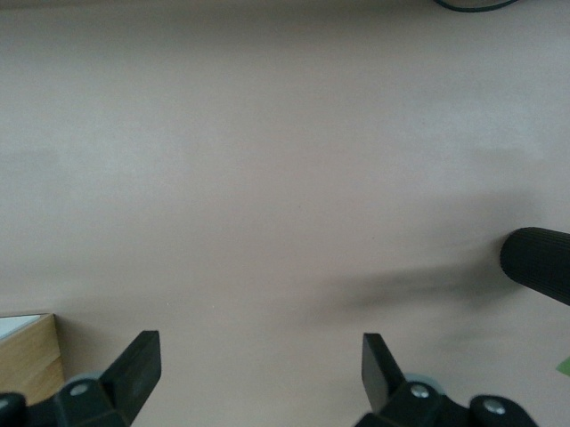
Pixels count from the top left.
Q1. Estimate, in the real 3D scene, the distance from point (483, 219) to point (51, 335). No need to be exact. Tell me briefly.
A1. ~0.75 m

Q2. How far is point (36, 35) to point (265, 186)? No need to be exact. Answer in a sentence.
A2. They're about 0.43 m apart.

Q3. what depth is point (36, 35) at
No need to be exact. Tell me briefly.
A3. Approximately 0.53 m.

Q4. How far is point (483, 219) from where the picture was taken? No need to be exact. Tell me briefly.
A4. 0.57 m.

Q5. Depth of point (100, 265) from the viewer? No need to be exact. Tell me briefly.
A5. Roughly 0.57 m.

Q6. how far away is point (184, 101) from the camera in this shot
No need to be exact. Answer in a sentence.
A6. It's 0.55 m away.

